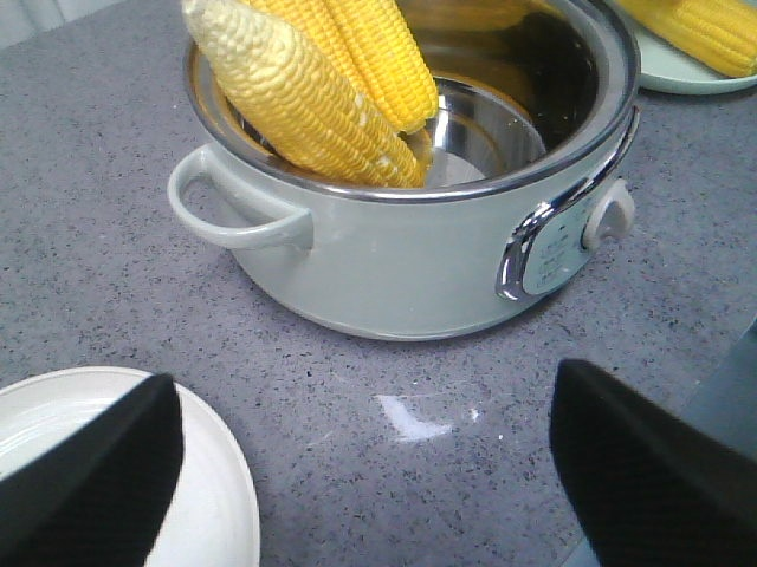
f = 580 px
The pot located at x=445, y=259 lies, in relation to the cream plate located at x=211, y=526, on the right side of it in the image.
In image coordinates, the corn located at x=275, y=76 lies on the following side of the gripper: left.
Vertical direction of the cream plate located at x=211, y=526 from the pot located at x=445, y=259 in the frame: down
